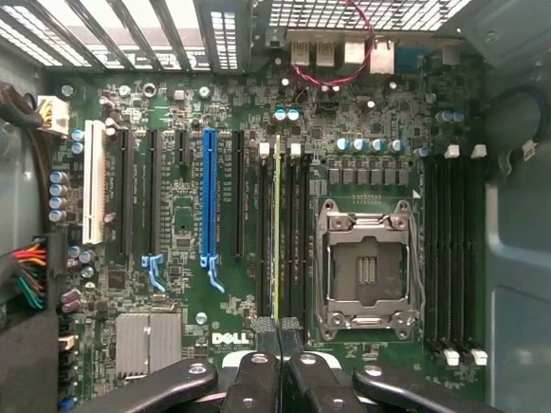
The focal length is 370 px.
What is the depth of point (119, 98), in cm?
27.4
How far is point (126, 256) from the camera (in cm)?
27.1
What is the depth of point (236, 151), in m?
0.268
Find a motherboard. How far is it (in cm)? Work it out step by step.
Pixel: (218, 201)
Edge pixels: (54, 227), (482, 223)
Size in the image = sqrt((482 - 54)**2 + (227 - 223)**2) = 428 px
Actual size ~ 31.7 cm
Depth = focal length * actual size / size in the image = 370 * 31.7 / 428 = 27.4 cm
